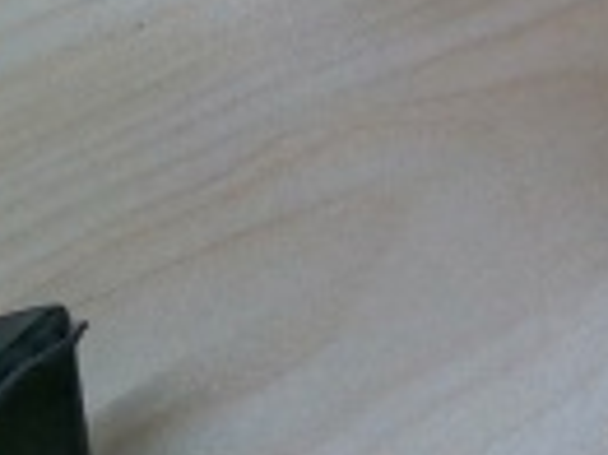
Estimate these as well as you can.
the spot at pixel [322, 192] depth value ... 11.7 cm
depth of the spot at pixel [266, 132] ... 12.2 cm
straight-line distance the spot at pixel [559, 44] to the spot at pixel [559, 99] ... 0.9 cm
distance from camera to the spot at pixel [559, 99] ... 11.9 cm
the spot at pixel [498, 243] distance from lens ... 11.0 cm
camera-to-spot at pixel [192, 225] distance ... 11.7 cm
the spot at pixel [554, 276] z distance from camera ... 10.7 cm
